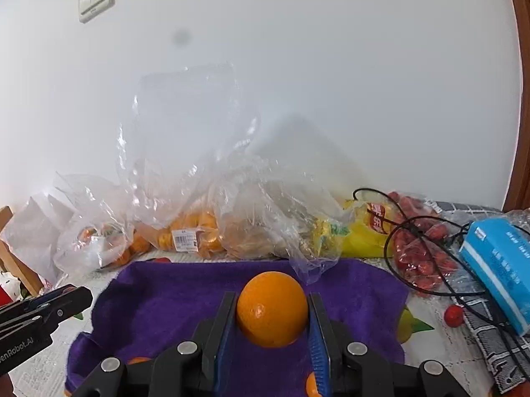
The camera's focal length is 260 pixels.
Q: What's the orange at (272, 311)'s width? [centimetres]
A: 2.9 cm
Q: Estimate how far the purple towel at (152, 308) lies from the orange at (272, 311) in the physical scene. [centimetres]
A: 29.1 cm
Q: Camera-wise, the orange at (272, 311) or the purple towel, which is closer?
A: the orange
